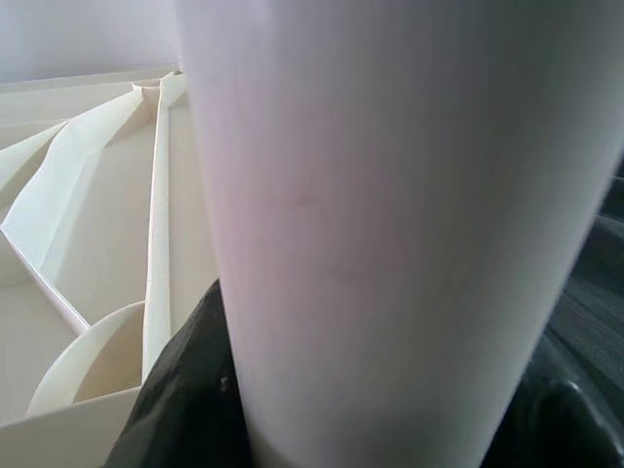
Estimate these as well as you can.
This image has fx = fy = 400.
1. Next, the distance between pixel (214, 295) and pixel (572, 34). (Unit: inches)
2.4 inches
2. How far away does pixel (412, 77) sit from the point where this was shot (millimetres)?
43 millimetres
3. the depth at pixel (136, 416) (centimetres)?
5.8 centimetres
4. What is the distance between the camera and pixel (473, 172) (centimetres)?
4.7 centimetres
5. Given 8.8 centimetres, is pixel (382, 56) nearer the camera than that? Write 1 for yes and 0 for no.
1
